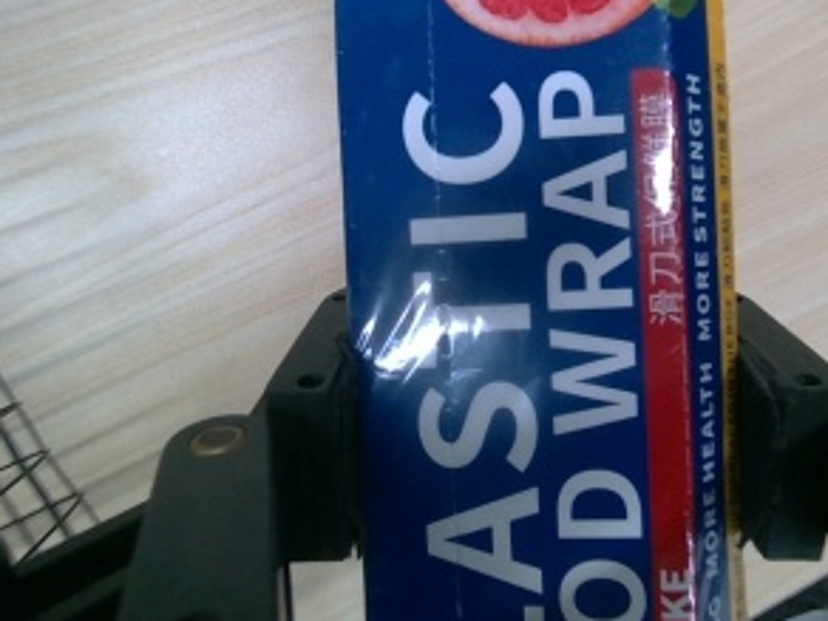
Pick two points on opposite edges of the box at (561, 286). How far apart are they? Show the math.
Physical size ~ 5.0 cm
Endpoints: (349, 294), (728, 281)
Size in the image = sqrt((728 - 349)**2 + (294 - 281)**2) = 379 px
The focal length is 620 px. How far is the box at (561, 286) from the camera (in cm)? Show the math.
Distance = focal length * physical size / size in the image = 620 * 5.0 / 379 = 8.2 cm
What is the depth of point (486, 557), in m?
0.078
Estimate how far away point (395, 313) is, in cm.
8.1
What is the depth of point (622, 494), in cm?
7.7
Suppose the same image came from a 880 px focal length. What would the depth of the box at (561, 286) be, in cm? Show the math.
Distance = focal length * physical size / size in the image = 880 * 5.0 / 379 = 11.6 cm
